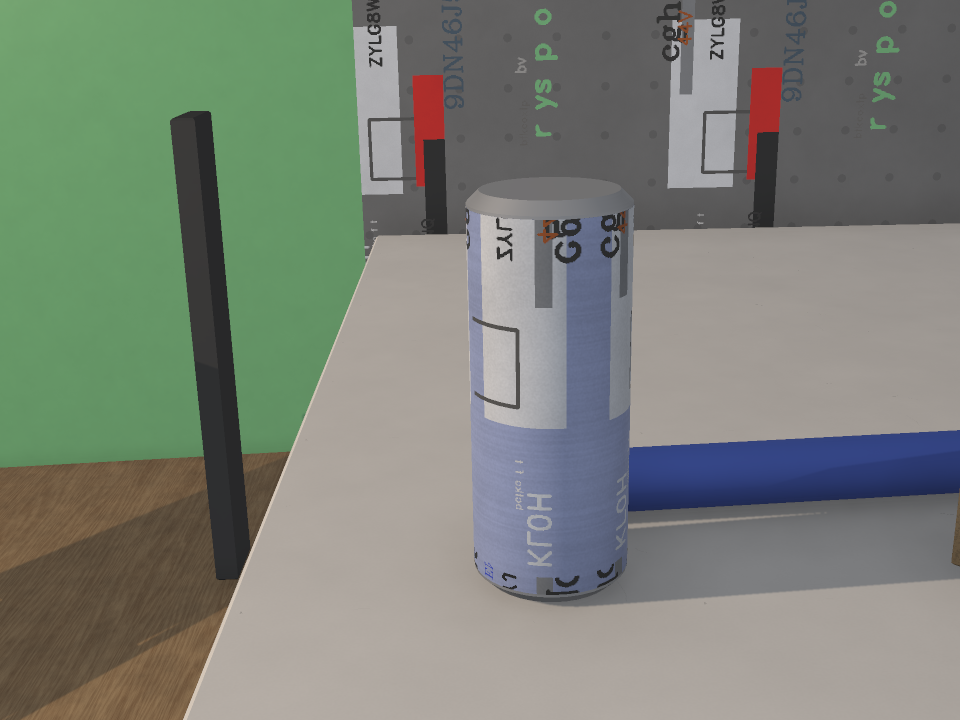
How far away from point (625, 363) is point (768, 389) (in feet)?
0.765

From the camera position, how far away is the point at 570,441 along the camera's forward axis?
361 millimetres

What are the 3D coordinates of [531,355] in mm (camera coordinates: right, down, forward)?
(16, -1, 353)

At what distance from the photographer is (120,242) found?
278.6 cm

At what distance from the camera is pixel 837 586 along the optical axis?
389mm

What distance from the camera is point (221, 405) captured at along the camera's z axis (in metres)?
2.223

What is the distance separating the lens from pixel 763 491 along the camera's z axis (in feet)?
1.434

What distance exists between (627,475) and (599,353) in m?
0.051

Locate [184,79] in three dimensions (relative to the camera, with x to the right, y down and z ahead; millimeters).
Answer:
(-688, -653, 2686)

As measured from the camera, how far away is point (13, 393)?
113.11 inches

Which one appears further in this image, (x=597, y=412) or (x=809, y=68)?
(x=809, y=68)

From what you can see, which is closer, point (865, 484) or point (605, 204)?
point (605, 204)

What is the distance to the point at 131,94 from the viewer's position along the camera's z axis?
2.685m

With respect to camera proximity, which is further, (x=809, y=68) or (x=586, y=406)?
(x=809, y=68)

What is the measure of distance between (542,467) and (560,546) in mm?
28

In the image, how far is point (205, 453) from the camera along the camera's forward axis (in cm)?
225.3

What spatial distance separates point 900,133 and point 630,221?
669mm

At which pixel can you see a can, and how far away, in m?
[550,383], 0.355 m
